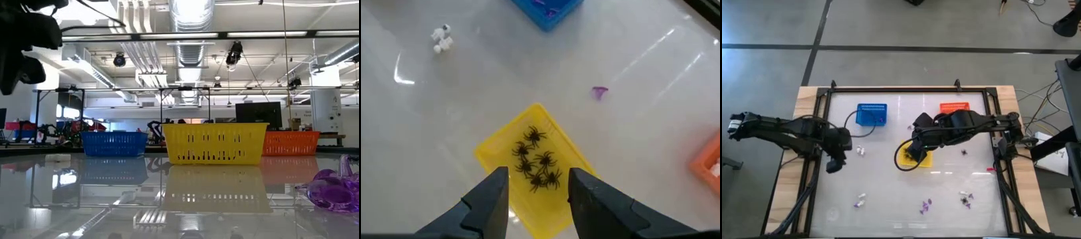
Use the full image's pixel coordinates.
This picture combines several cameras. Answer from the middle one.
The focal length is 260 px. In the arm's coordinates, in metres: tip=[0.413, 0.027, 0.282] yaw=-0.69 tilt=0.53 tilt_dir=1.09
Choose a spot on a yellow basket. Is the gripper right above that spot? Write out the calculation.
Yellow basket: pixel (534, 187)
Spot straight below the gripper: (549, 180)
Gap right in the picture ≈ -0.024 m
Gap up in the picture ≈ -0.011 m
Picture right, in the arm's axes = (cos(yaw), sin(yaw)) = (cos(-0.69), sin(-0.69)) = (0.771, -0.637)
Picture up, in the arm's axes = (-sin(yaw), cos(yaw)) = (0.637, 0.771)
Move = gap right × picture right + gap up × picture up = -0.024 × (0.771, -0.637) + (-0.011) × (0.637, 0.771) = (-0.026, 0.007) m
Goal = tip + move = (0.413, 0.027) + (-0.026, 0.007) = (0.387, 0.034) m
Distance to move = √((-0.026)² + 0.007²) = 0.027 m
Lined up (within 0.02 m)? 0.027 ≥ 0.02, so no
